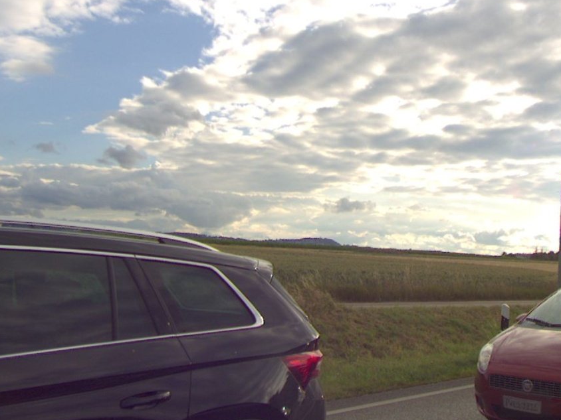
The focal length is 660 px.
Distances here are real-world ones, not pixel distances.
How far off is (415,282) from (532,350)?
1693 centimetres

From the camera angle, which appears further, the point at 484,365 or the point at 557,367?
the point at 484,365

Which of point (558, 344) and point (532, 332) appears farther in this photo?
point (532, 332)

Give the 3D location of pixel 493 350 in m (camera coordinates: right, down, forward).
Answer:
(2.04, 1.30, 6.29)

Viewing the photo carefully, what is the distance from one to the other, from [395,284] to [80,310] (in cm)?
1960

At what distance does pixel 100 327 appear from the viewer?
259 centimetres

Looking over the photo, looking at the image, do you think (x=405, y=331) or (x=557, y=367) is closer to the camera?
(x=557, y=367)

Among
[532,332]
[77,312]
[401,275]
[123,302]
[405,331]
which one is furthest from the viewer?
[401,275]

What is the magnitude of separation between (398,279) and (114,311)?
21.4m

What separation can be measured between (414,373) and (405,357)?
232cm

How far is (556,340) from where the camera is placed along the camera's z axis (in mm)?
5833

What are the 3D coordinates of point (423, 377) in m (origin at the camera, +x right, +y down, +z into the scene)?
(1.99, 2.27, 9.13)

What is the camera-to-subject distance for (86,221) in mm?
2772

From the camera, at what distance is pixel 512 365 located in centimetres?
574

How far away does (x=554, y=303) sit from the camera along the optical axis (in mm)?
7007

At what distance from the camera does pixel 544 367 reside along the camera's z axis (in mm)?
5483

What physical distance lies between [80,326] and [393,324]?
12.6 meters

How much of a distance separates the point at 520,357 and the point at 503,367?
161 millimetres

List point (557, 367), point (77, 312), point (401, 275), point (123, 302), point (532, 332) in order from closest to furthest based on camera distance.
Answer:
point (77, 312)
point (123, 302)
point (557, 367)
point (532, 332)
point (401, 275)

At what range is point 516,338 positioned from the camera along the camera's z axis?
6.10 meters

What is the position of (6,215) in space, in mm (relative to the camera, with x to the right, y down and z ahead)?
(-1074, 22, 2563)

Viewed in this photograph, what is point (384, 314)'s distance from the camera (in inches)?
598

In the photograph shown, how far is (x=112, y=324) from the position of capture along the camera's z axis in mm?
2607
